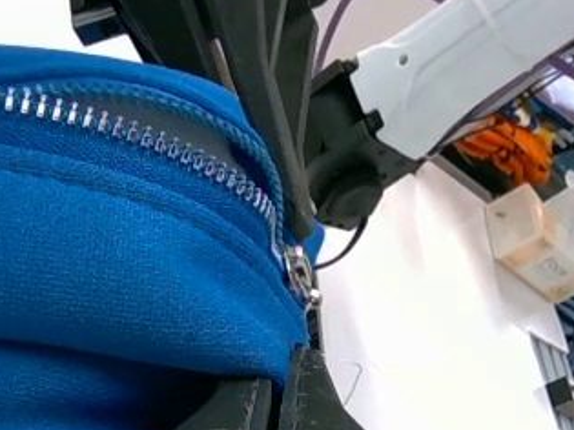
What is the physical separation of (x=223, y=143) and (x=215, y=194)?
0.035 feet

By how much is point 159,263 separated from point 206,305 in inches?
0.41

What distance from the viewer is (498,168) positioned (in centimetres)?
102.8

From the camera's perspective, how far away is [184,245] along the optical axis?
4.76 inches

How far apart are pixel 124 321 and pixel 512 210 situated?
0.872m

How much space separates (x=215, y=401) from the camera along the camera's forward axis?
110mm

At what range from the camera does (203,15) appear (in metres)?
0.173

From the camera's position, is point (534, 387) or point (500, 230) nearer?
point (534, 387)

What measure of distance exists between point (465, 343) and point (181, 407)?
25.65 inches

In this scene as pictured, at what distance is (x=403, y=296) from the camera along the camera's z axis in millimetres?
694

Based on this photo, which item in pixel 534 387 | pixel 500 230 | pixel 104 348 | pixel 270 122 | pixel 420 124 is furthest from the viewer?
pixel 500 230

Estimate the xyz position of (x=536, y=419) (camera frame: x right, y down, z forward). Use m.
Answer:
(0.272, 0.223, 0.750)

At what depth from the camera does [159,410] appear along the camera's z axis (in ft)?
0.401

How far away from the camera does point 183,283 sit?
117mm

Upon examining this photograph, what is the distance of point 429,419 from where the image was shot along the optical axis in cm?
60.7

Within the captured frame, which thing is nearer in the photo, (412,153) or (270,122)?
(270,122)

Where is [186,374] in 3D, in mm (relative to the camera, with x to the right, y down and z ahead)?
(-17, 28, 123)

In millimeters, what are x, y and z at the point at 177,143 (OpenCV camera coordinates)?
(-19, -12, 126)

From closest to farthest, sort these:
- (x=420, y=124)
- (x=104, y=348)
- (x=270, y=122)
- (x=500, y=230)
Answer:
1. (x=104, y=348)
2. (x=270, y=122)
3. (x=420, y=124)
4. (x=500, y=230)

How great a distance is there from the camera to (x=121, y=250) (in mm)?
113

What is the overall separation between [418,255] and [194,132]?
656mm

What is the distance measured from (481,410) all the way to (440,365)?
0.210ft

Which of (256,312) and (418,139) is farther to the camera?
(418,139)
